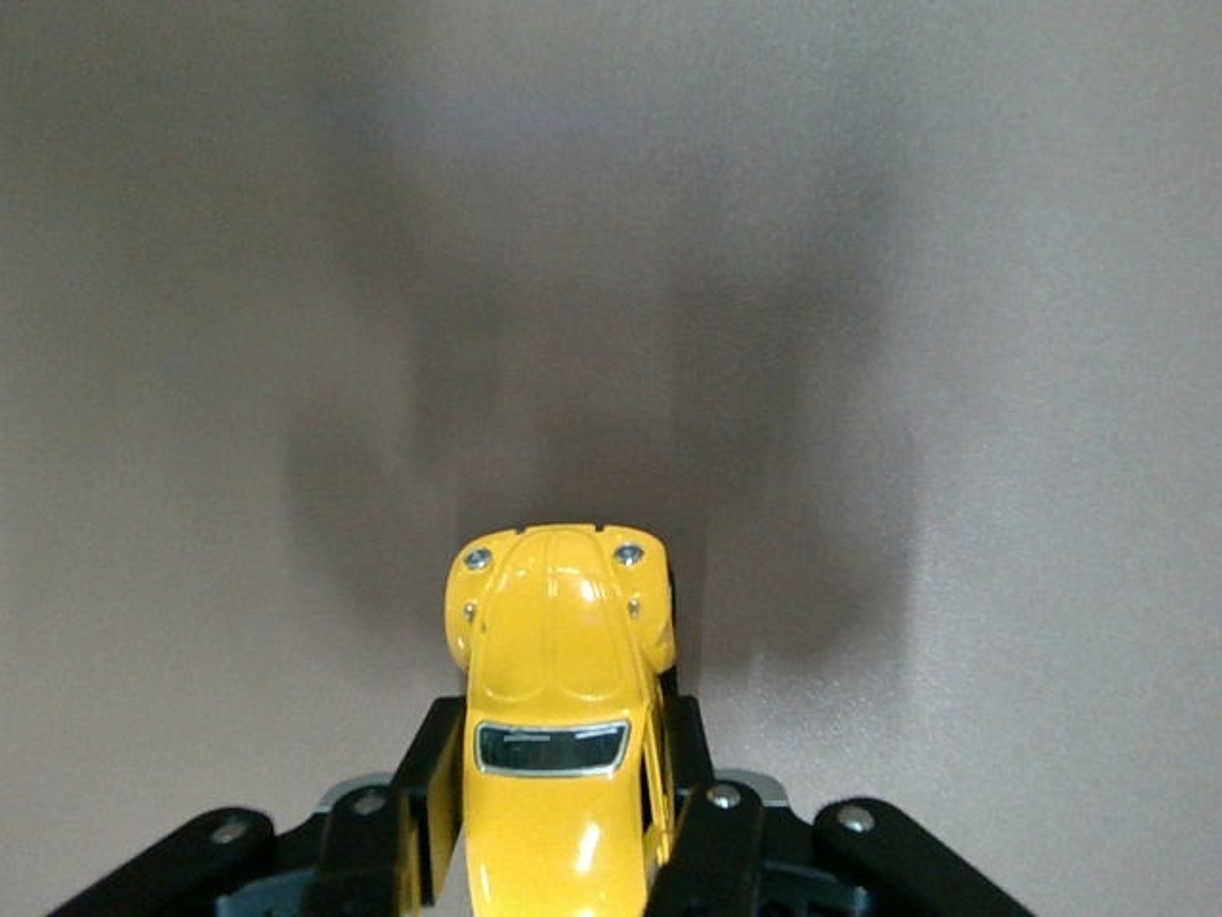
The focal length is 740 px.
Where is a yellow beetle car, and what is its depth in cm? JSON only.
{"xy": [558, 610], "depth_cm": 13.9}
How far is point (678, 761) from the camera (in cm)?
12.9
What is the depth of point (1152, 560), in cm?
14.6
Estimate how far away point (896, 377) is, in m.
0.150
